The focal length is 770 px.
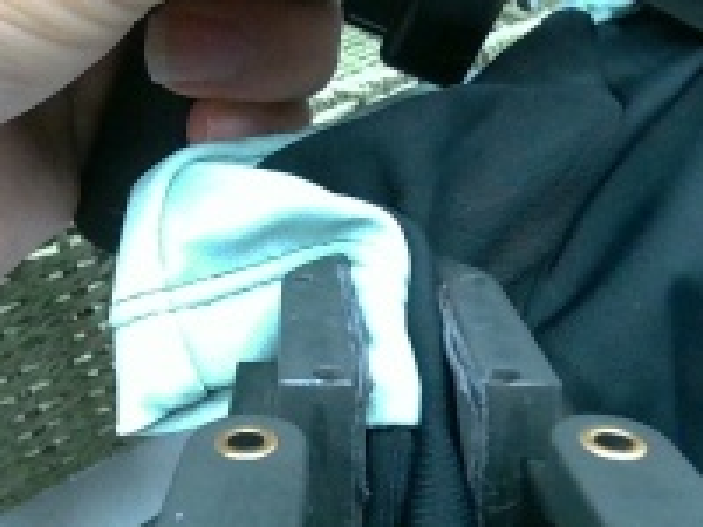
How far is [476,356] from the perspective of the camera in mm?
81

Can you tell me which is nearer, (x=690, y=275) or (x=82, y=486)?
(x=690, y=275)

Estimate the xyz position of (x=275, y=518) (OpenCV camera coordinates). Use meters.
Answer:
(-0.006, 0.020, 0.059)

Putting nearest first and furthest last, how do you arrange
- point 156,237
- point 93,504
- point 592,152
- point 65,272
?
point 156,237 < point 592,152 < point 65,272 < point 93,504

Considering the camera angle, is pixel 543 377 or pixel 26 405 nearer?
pixel 543 377

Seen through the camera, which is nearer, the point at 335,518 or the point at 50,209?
the point at 335,518

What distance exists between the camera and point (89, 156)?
0.477 feet

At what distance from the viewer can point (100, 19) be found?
90 millimetres

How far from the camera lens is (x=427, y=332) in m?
0.093

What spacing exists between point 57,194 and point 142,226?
51mm

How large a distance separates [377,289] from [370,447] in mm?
21

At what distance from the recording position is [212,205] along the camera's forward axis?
99 millimetres

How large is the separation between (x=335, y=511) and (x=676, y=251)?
6.6 cm

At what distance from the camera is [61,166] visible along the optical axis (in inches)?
5.57

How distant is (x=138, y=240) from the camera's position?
0.100m

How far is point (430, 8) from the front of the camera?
0.143 metres

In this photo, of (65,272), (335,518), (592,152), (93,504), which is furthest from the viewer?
(93,504)

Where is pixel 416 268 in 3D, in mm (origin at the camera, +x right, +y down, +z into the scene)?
(8, 1, 99)

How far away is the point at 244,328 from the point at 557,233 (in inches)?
2.08

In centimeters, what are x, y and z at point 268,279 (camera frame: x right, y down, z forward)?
(-1.1, 0.2, 10.2)

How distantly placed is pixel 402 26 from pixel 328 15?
2.1cm

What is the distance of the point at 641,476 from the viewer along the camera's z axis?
65 mm
